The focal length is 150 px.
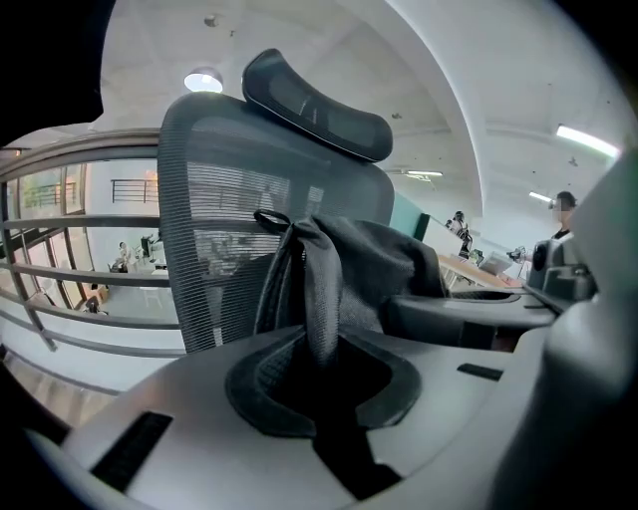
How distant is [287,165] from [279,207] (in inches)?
2.92

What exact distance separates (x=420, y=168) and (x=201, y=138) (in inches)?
229.68

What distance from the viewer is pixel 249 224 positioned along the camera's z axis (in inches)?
8.24

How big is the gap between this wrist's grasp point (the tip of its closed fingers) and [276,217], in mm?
182

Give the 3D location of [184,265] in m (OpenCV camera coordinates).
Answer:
(-0.163, 0.016, 0.148)

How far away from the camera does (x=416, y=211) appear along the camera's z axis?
0.696m

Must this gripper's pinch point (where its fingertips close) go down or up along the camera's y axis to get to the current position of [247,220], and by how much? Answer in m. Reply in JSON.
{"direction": "up", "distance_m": 0.101}

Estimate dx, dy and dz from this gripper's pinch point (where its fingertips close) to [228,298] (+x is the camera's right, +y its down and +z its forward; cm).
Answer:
(-13.3, 1.1, 7.8)

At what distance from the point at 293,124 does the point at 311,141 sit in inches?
1.87

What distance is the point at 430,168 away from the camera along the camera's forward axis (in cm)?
373.6

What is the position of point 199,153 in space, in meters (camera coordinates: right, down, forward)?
(-0.156, -0.131, 0.147)

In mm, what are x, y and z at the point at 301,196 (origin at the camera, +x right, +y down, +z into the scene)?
(-30, -100, 258)

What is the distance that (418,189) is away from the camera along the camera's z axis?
4.714m

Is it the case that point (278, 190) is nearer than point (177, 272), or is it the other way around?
point (177, 272)

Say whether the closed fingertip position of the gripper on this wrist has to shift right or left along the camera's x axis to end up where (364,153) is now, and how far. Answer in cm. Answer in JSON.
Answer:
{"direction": "right", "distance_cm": 10.0}

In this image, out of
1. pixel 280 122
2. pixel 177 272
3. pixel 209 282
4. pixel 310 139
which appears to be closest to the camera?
pixel 177 272

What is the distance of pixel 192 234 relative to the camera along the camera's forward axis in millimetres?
159

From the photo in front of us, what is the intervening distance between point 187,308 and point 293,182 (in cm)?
24.6

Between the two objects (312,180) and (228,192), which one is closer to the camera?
(228,192)

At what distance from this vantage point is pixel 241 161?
0.609 ft

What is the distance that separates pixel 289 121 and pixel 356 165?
0.579 feet

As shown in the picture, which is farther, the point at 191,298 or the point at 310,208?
the point at 310,208

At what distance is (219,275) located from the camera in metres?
0.181

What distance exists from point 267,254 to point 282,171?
138mm

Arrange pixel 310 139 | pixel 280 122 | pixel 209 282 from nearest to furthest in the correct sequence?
pixel 209 282 < pixel 280 122 < pixel 310 139

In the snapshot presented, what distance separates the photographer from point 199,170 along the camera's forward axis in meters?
0.153

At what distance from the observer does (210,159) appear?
6.24 inches
